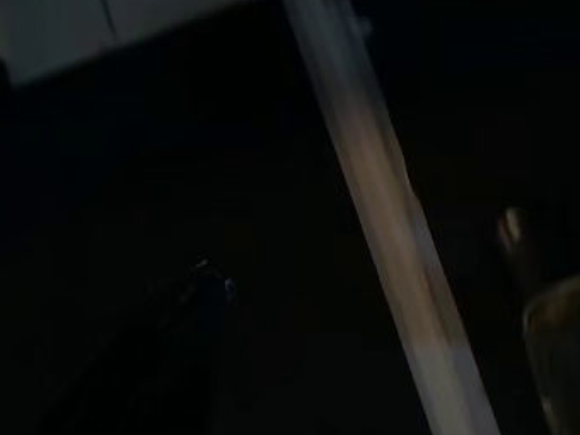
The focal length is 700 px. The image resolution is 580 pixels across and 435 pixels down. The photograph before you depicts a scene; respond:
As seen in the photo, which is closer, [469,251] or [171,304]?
[171,304]

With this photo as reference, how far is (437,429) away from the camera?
0.673m

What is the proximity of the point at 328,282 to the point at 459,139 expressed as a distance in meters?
0.186

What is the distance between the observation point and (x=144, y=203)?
69.0 cm

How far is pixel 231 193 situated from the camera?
66.9 cm

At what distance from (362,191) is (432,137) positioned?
0.083 m

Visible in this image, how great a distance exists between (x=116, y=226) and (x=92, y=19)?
20.0cm

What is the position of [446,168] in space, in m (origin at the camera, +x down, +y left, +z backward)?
(-0.045, -0.143, -0.616)

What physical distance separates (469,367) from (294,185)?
0.803ft

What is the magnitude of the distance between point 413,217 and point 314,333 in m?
0.152

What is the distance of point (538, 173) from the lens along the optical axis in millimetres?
593

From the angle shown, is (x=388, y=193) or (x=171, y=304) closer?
(x=171, y=304)

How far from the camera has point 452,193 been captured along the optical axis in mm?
619

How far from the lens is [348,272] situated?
2.167 ft

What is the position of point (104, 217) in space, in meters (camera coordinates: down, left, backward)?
(-0.001, 0.180, -0.702)

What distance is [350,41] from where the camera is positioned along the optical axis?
2.014 feet

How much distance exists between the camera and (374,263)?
0.654 meters

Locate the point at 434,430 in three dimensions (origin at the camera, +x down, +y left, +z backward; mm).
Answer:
(211, -143, -674)

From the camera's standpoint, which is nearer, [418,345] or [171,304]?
[171,304]

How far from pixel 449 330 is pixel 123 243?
330 mm

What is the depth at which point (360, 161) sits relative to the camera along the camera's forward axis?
0.634 m
